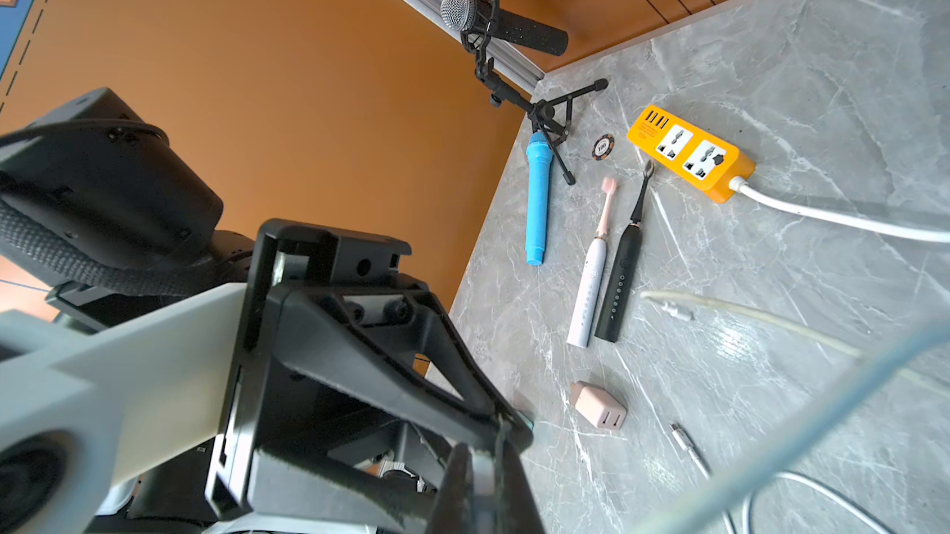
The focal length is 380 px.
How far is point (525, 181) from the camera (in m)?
0.744
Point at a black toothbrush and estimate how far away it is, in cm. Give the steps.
Pixel: (625, 261)
Edge pixels: (605, 339), (650, 160)
Size in the image = sqrt((650 - 605)^2 + (339 - 160)^2) = 185 px
True size ≈ 22.0 cm
Depth = focal length * true size / size in the image = 380 * 22.0 / 185 = 45.2 cm
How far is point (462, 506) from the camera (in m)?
0.073
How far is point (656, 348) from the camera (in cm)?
40.7
